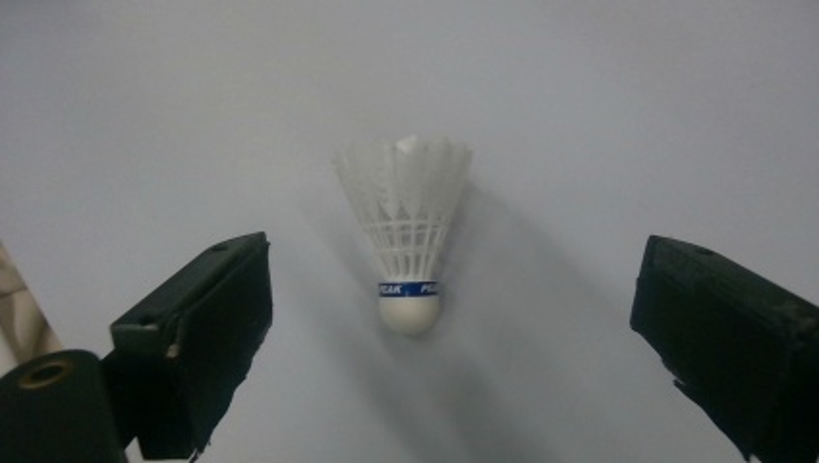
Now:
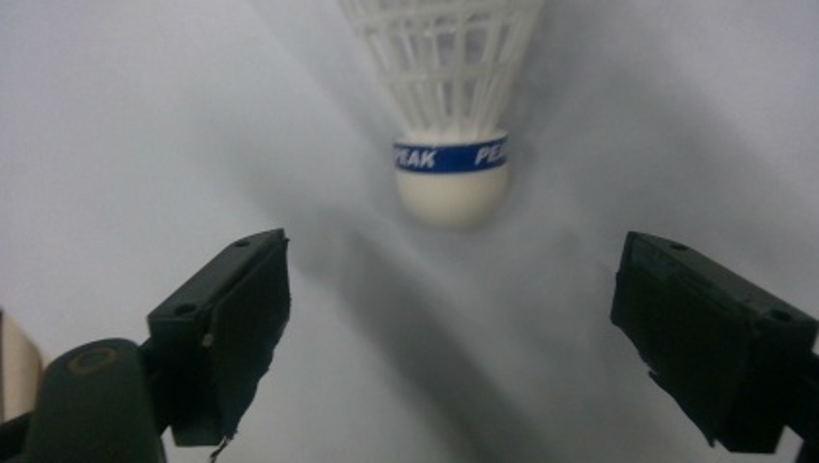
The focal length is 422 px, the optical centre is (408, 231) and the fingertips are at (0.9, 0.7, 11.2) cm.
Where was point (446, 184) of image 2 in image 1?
[406, 302]
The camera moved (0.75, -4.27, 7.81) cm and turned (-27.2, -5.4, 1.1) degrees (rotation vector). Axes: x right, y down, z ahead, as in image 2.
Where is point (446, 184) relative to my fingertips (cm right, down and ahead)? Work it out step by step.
Match in image 1: (406, 302)
Lens distortion: small
Corrected for the turn = (406, 302) rotated by (27.2, 5.4, -1.1) degrees = (447, 96)
Parallax in y = 96 - 184 = -88 px
Pixels from centre = 96 - 231 = -135 px
Depth = (focal length * move down - pixels from centre * move ahead) / parallax = (422 * (-4.27) - (-135) * 7.81) / (-88) = (-1801.94 - (-1054.35)) / (-88) = -747.59 / (-88) = 8.5 cm
Right of the camera = (x - centre x) * depth / focal length = (446 - 408) * 8.5 / 422 = 0.8 cm
Down from the camera = (y - centre y) * depth / focal length = (184 - 231) * 8.5 / 422 = -0.9 cm
Offset = (right, down, depth) - fingertips = (0.8, -0.9, 8.5) - (0.9, 0.7, 11.2) = (-0.1, -1.6, -2.7) cm
If I closed now, would that point be between the fingertips? no
